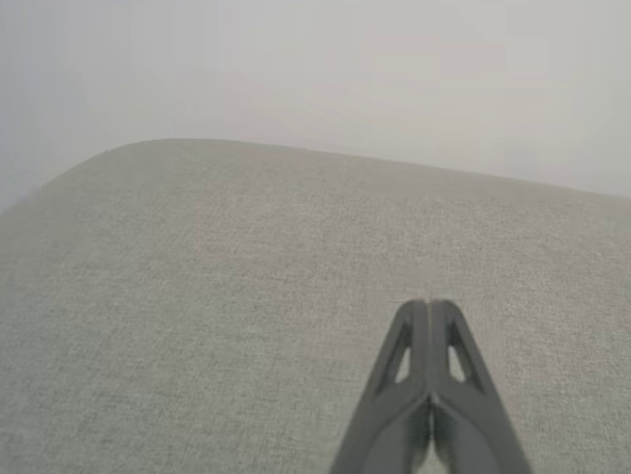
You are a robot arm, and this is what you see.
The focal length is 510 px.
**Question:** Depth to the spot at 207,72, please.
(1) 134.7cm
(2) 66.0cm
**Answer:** (2)

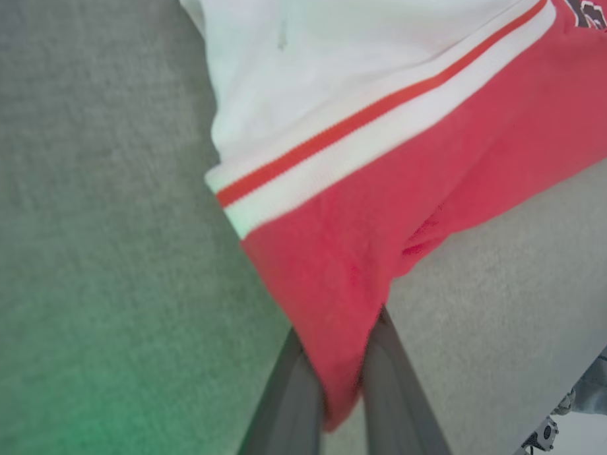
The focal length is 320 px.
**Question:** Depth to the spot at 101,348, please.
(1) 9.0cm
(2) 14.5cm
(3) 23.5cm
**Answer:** (1)

